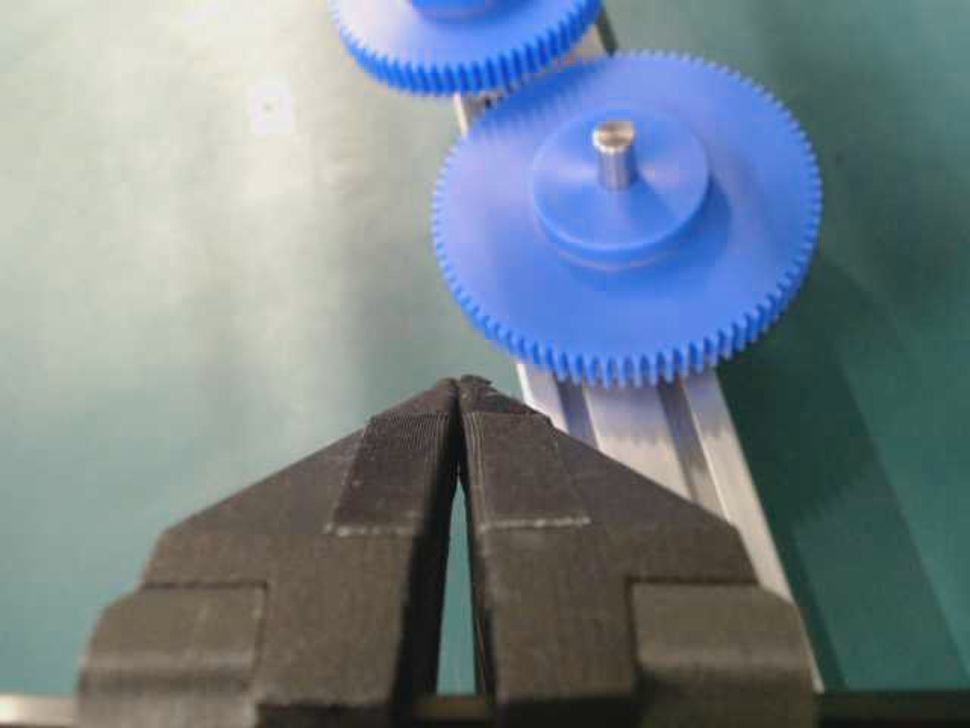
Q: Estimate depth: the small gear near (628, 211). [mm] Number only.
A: 290
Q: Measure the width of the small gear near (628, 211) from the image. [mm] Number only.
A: 117
